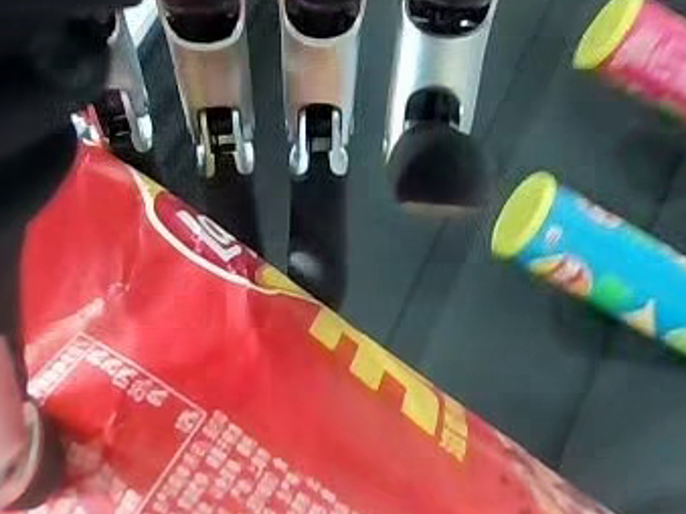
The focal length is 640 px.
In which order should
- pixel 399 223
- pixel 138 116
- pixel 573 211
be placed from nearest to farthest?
pixel 138 116 → pixel 573 211 → pixel 399 223

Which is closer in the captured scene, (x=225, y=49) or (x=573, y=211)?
(x=225, y=49)

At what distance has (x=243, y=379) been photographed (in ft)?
0.368

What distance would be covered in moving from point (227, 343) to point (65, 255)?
0.034m

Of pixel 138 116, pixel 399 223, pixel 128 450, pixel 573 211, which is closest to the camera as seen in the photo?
pixel 128 450

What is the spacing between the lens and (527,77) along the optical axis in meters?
0.618

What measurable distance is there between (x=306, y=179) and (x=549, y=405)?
1.702 feet

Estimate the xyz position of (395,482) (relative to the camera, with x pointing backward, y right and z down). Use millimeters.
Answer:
(-112, 9, 38)

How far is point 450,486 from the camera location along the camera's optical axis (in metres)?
0.115

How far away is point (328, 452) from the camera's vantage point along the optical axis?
11.2 centimetres

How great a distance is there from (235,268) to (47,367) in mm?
36

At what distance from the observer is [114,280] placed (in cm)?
11.5

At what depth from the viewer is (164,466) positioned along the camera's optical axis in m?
0.106

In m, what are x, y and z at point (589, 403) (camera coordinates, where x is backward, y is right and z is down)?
(-0.535, 0.195, 0.115)

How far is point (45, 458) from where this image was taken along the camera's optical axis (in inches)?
3.75

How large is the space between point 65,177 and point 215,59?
0.075 m

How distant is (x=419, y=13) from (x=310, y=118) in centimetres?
4.0

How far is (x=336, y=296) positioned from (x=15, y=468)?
92 millimetres

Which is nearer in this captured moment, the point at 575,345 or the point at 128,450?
the point at 128,450

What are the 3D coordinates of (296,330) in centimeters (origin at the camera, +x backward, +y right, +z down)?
(-11.9, -0.9, 1.3)

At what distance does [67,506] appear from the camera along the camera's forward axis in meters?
0.103

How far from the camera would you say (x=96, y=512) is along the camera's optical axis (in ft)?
0.338
